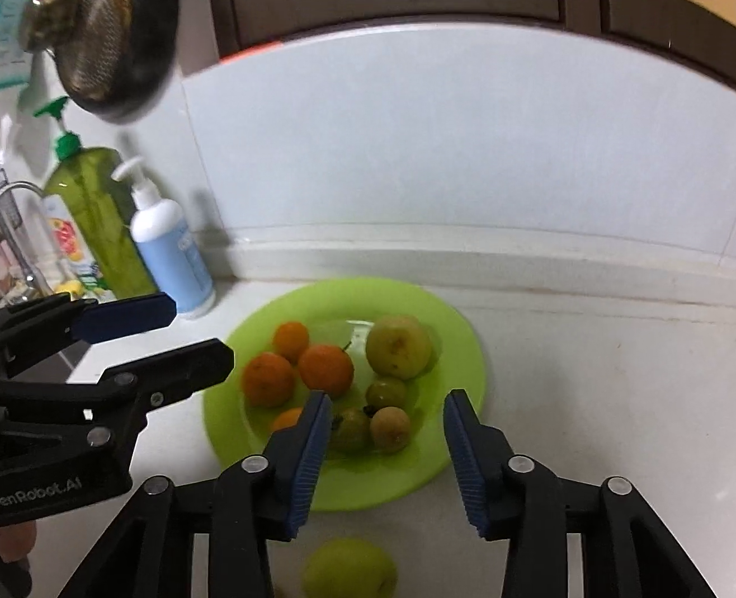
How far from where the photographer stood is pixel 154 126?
30.1 centimetres

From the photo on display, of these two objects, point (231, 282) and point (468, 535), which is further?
point (231, 282)

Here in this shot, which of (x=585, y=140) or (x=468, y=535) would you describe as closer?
(x=468, y=535)

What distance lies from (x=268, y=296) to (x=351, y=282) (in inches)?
4.02

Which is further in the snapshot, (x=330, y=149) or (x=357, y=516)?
(x=330, y=149)

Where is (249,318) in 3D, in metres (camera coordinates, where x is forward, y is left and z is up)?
(0.312, 0.112, -0.018)

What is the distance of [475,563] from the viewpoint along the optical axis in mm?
148

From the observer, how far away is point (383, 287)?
12.67 inches

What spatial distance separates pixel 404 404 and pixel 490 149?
215mm

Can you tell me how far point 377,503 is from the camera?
0.568 ft

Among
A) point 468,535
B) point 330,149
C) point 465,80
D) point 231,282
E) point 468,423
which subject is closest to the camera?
point 468,423

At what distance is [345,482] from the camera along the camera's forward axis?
0.624ft

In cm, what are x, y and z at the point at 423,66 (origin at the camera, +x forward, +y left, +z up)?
(22.5, -4.1, 18.4)

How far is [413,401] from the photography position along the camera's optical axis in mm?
238

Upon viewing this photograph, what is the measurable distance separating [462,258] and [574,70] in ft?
0.667

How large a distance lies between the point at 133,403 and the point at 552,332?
0.997 ft

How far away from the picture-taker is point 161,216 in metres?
0.285

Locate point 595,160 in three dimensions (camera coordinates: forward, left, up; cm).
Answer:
(23.2, -19.4, 12.2)

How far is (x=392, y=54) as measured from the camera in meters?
0.224

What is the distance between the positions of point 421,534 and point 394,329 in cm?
13.7

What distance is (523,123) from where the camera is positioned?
234mm

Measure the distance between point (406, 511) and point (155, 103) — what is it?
1.452ft

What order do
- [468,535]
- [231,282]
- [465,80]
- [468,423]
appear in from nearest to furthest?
[468,423] < [468,535] < [465,80] < [231,282]
